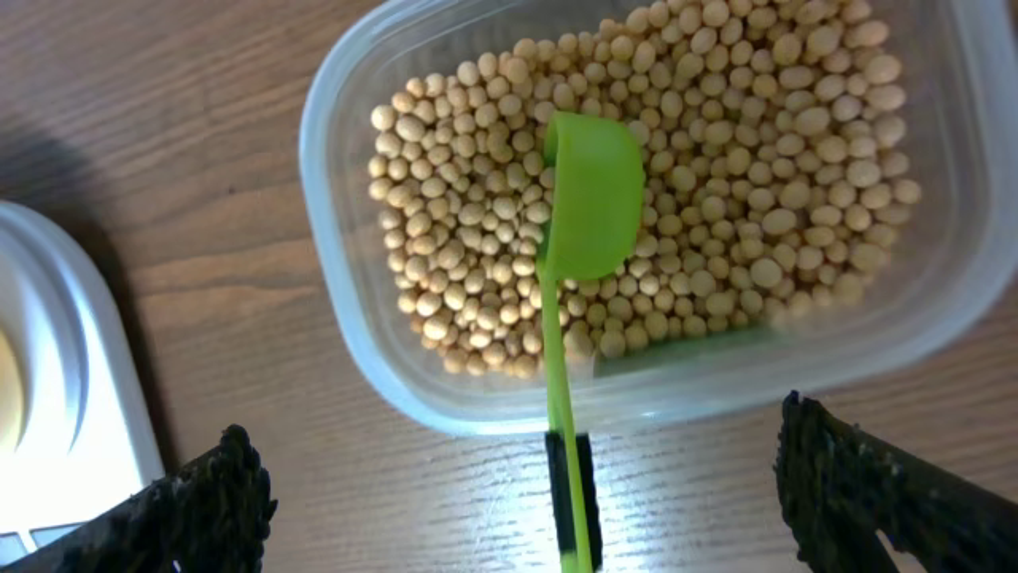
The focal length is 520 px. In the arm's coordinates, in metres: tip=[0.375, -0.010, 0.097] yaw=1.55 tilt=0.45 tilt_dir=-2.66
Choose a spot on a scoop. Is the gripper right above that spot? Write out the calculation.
Scoop: at (592, 150)
Where the gripper would land: (541, 410)
Offset right in the image: about 0.013 m
Offset up in the image: about 0.067 m
Image right, in the arm's axes = (cos(yaw), sin(yaw)) = (cos(1.55), sin(1.55)) = (0.021, 1.000)
Image up, in the arm's axes = (-sin(yaw), cos(yaw)) = (-1.000, 0.021)
Move = offset right * image right + offset up * image up = 0.013 * (0.021, 1.000) + 0.067 * (-1.000, 0.021) = (-0.067, 0.014) m
Goal = tip + move = (0.375, -0.010) + (-0.067, 0.014) = (0.308, 0.004) m
Length of the move = sqrt((-0.067)^2 + 0.014^2) = 0.068 m
Lined up (within 0.02 m)? 0.068 >= 0.02, so no
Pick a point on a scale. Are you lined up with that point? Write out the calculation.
Scale: at (83, 462)
Where the gripper would land: (541, 410)
Offset right in the image: about -0.218 m
Offset up in the image: about -0.053 m
Image right, in the arm's axes = (cos(yaw), sin(yaw)) = (cos(1.55), sin(1.55)) = (0.021, 1.000)
Image up, in the arm's axes = (-sin(yaw), cos(yaw)) = (-1.000, 0.021)
Move = offset right * image right + offset up * image up = -0.218 * (0.021, 1.000) + (-0.053) * (-1.000, 0.021) = (0.048, -0.219) m
Goal = tip + move = (0.375, -0.010) + (0.048, -0.219) = (0.423, -0.229) m
Length of the move = sqrt(0.048^2 + (-0.219)^2) = 0.224 m
Lined up (within 0.02 m)? 0.224 >= 0.02, so no
